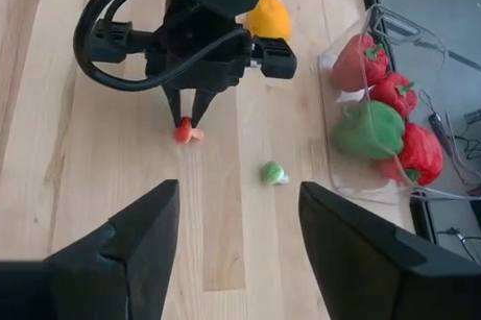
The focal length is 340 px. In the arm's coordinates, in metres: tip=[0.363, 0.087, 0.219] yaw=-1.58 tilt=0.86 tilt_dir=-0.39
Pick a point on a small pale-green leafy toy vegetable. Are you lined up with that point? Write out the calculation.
Small pale-green leafy toy vegetable: pixel (274, 177)
Going straight down, the gripper lands at: (122, 251)
Offset right in the picture ≈ 0.161 m
Offset up in the picture ≈ 0.085 m
Picture right, in the arm's axes = (cos(yaw), sin(yaw)) = (cos(-1.58), sin(-1.58)) = (-0.009, -1.000)
Picture up, in the arm's axes = (-sin(yaw), cos(yaw)) = (1.000, -0.009)
Move = offset right × picture right + offset up × picture up = 0.161 × (-0.009, -1.000) + 0.085 × (1.000, -0.009) = (0.084, -0.162) m
Target = tip + move = (0.363, 0.087) + (0.084, -0.162) = (0.447, -0.075) m
Length of the move = √(0.084² + (-0.162)²) = 0.182 m
Lined up (within 0.02 m)? 0.182 ≥ 0.02, so no
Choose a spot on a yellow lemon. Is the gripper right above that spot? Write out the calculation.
Yellow lemon: pixel (267, 18)
Going straight down, the gripper lands at: (122, 251)
Offset right in the picture ≈ 0.146 m
Offset up in the picture ≈ 0.289 m
Picture right, in the arm's axes = (cos(yaw), sin(yaw)) = (cos(-1.58), sin(-1.58)) = (-0.009, -1.000)
Picture up, in the arm's axes = (-sin(yaw), cos(yaw)) = (1.000, -0.009)
Move = offset right × picture right + offset up × picture up = 0.146 × (-0.009, -1.000) + 0.289 × (1.000, -0.009) = (0.288, -0.149) m
Target = tip + move = (0.363, 0.087) + (0.288, -0.149) = (0.651, -0.062) m
Length of the move = √(0.288² + (-0.149)²) = 0.324 m
Lined up (within 0.02 m)? 0.324 ≥ 0.02, so no
